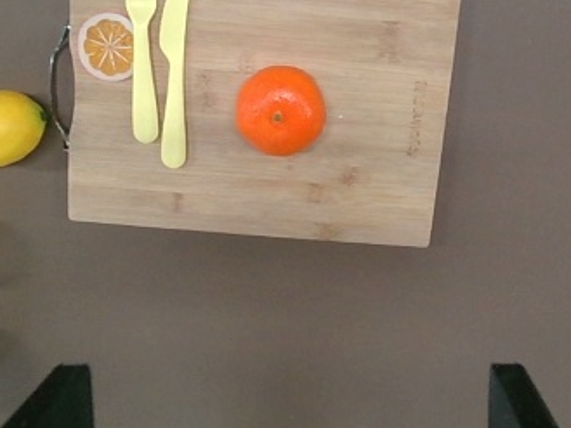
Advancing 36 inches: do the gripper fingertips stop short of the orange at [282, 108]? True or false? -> False.
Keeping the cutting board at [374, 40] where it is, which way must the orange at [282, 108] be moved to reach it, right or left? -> Right.
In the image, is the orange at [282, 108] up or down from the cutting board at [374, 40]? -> Down.
